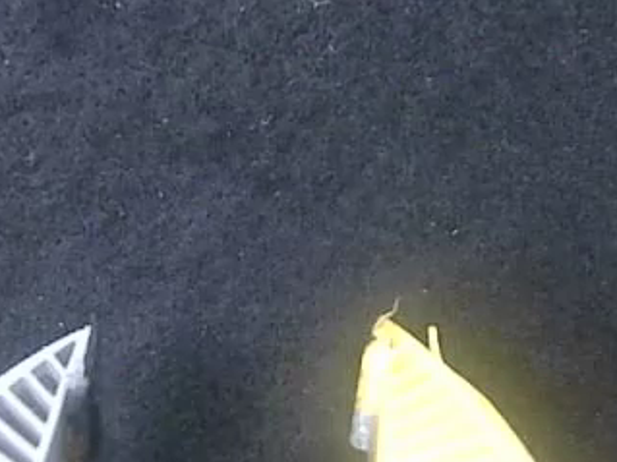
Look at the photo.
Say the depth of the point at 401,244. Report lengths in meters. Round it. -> Close to 0.16 m.
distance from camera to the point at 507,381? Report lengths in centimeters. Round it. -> 16 cm or so.
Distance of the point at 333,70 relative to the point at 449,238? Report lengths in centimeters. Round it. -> It comes to 4 cm.
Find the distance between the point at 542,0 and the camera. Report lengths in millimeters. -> Around 182 mm.
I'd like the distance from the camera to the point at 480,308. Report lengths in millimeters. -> Close to 166 mm.
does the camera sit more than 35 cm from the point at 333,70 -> no
